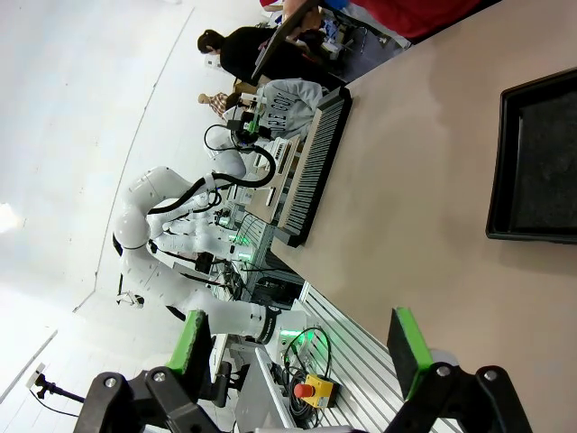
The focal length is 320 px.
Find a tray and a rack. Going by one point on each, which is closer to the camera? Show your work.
Tray: at (541, 161), depth ~ 27.0 cm
Rack: at (316, 161), depth ~ 94.7 cm
Depths: 27.0 < 94.7
Answer: tray
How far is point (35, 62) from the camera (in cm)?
370.2
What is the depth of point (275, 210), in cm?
197.4
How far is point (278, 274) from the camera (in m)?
2.124
